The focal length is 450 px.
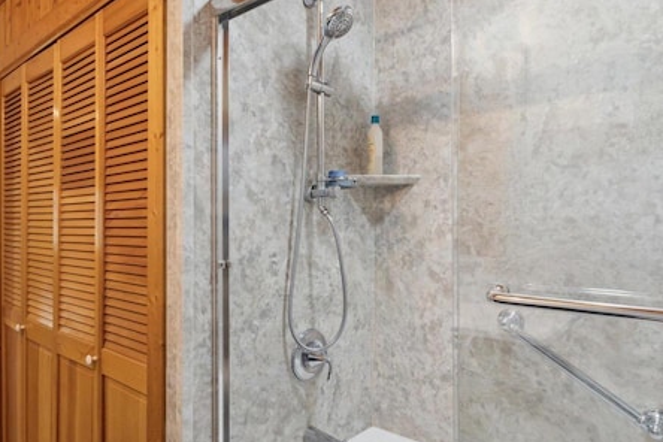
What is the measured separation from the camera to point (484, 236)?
147 centimetres

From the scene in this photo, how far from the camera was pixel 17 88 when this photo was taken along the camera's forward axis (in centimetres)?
218

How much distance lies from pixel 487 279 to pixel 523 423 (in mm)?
458

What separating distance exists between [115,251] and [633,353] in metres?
1.65

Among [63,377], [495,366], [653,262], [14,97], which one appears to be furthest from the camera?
[14,97]

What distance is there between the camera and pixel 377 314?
197 centimetres

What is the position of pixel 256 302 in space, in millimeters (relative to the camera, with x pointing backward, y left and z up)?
(-1455, 243, -261)

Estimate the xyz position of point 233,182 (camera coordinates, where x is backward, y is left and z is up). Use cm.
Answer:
(-138, 30, 12)

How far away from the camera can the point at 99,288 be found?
160 centimetres

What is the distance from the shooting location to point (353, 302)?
187 cm

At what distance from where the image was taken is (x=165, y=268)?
1338 millimetres

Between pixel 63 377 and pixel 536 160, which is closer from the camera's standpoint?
pixel 536 160

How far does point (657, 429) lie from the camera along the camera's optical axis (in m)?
1.29

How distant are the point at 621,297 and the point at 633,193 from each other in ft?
0.97

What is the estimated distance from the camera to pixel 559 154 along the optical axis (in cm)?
137

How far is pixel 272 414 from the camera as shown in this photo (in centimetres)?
151

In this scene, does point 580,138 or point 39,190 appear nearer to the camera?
point 580,138

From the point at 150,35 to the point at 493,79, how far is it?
42.2 inches

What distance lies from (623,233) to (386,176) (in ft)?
2.50

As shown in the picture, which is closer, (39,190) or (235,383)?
(235,383)

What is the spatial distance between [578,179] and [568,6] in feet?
1.70

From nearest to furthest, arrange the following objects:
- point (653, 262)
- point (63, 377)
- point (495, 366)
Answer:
point (653, 262)
point (495, 366)
point (63, 377)

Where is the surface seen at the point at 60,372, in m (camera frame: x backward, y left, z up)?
(-1.83, 1.10, -0.61)
